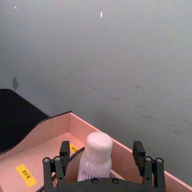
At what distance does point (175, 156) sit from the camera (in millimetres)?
325

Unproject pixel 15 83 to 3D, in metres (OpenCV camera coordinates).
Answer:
(-0.387, -0.059, 0.752)

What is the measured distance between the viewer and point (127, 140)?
0.397 m

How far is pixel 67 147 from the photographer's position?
0.150 metres

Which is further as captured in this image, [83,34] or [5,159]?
[83,34]

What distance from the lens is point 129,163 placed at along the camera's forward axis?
0.911ft

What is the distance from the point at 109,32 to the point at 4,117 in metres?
0.466

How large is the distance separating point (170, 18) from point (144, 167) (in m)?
0.262

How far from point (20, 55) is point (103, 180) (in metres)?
0.690

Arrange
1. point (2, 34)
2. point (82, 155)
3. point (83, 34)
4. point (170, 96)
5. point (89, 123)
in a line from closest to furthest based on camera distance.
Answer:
point (82, 155)
point (170, 96)
point (83, 34)
point (89, 123)
point (2, 34)

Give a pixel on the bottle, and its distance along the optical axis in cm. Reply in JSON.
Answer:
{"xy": [96, 158], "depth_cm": 19.4}

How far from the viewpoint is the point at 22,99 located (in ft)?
2.320

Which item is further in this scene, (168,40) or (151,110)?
(151,110)

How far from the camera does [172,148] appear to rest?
325 millimetres

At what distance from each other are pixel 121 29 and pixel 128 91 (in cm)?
13.8

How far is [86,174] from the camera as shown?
20.1cm

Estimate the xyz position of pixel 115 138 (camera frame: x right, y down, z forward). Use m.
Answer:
(0.053, 0.115, 0.420)

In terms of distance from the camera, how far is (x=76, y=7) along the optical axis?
41.1cm
